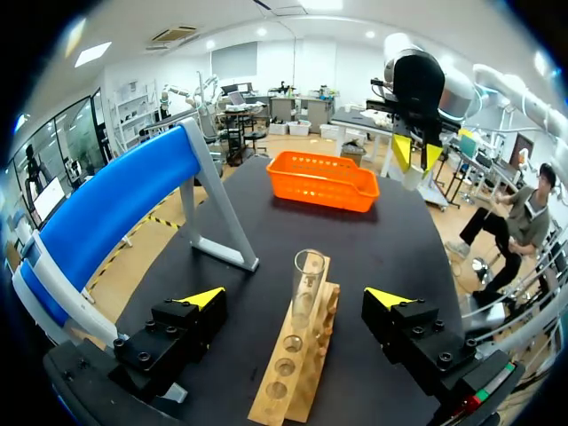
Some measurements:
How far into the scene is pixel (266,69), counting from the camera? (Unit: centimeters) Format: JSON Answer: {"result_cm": 390.2}
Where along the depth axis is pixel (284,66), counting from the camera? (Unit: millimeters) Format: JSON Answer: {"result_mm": 3749}
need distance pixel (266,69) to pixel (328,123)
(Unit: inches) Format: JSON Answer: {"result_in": 102.7}
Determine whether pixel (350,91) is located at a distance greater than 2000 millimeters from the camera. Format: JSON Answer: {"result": true}
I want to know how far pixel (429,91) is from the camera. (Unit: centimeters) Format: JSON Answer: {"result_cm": 14.5}
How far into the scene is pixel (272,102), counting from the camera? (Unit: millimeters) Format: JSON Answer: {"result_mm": 3290}
